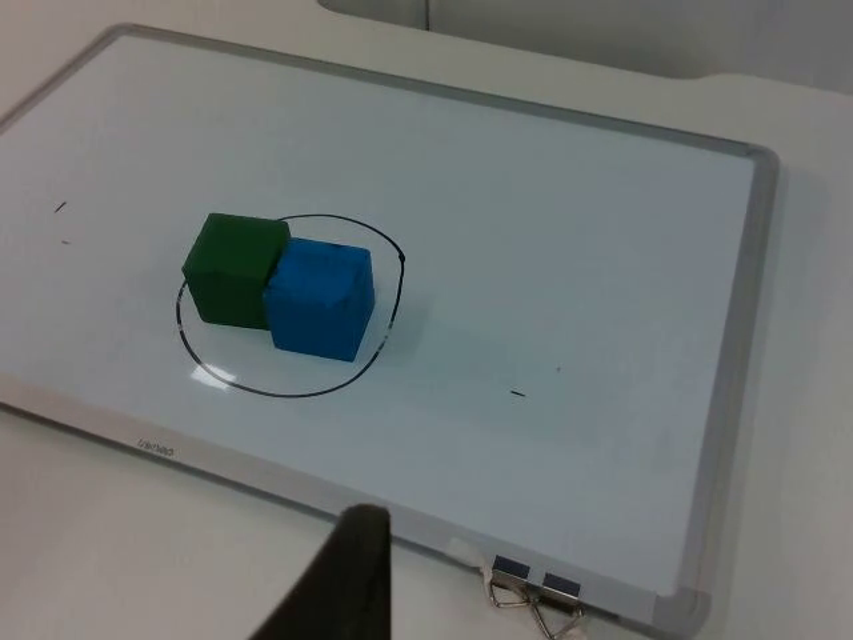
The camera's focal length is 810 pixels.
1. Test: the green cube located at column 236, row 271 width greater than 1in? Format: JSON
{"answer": true}
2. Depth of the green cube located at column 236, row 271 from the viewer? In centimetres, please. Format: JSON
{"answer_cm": 46.5}
